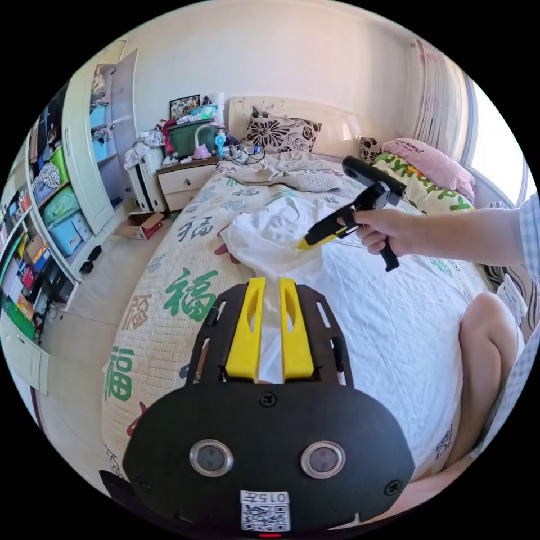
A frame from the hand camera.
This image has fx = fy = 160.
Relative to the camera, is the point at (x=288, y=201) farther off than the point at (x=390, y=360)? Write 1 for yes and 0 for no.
1
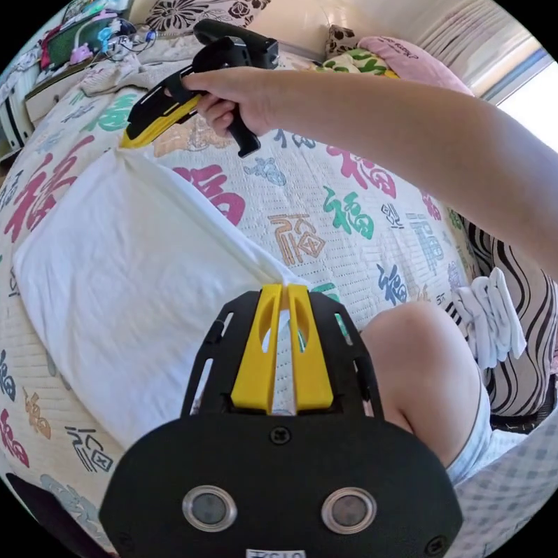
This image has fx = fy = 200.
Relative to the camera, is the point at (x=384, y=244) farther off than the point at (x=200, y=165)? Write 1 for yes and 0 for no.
1
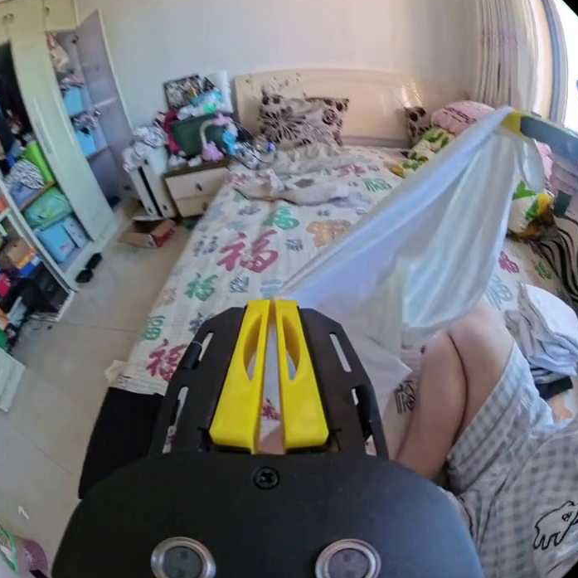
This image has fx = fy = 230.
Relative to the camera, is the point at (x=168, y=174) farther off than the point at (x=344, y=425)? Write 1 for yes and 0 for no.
1
